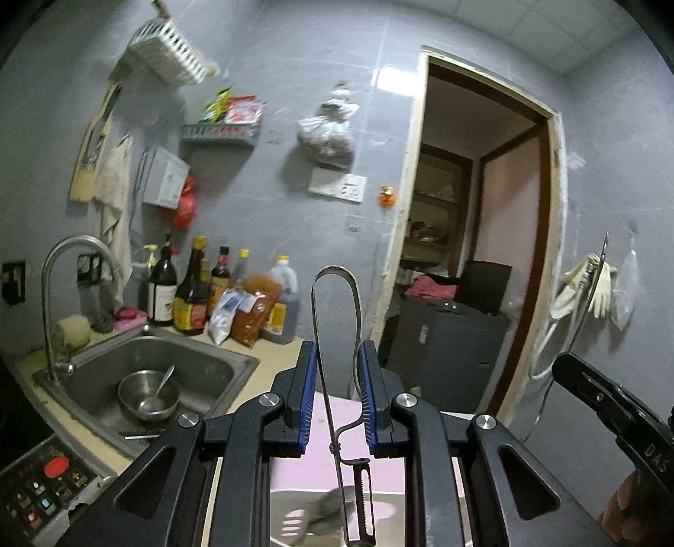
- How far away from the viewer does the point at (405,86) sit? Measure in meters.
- I'd estimate 0.757 m.
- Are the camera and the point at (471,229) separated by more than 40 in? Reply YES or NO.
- YES
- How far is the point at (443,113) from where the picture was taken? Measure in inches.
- It's 66.3 in away.
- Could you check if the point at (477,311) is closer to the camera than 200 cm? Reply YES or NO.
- YES
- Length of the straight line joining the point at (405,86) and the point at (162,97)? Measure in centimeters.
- 79.4 cm or so.
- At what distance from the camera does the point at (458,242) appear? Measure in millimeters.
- Looks like 1954 mm.
